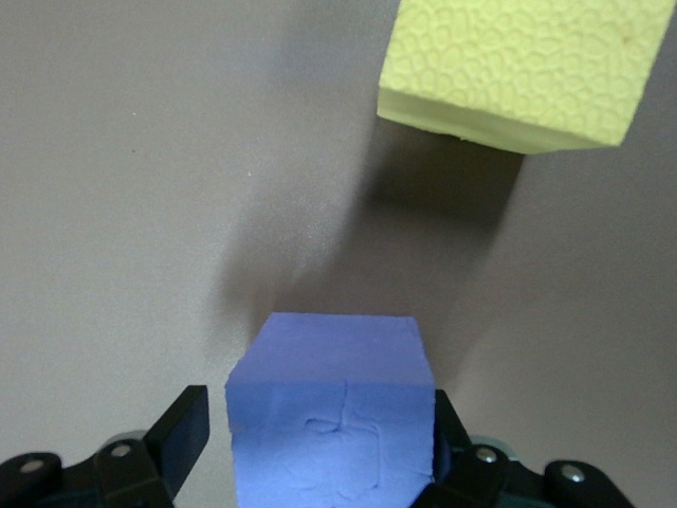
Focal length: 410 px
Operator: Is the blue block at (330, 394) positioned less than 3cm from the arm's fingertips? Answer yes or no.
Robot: No
